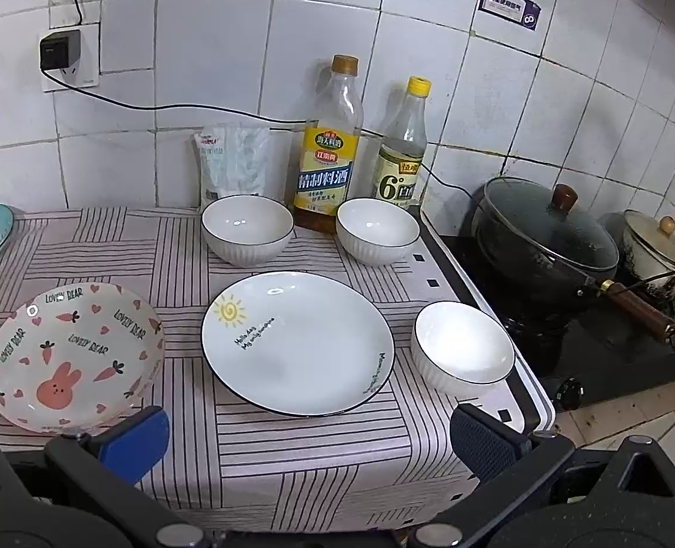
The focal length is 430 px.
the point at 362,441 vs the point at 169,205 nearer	the point at 362,441
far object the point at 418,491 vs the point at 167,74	the point at 167,74
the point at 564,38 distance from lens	582 mm
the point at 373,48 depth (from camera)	562 mm
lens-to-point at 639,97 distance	669 mm
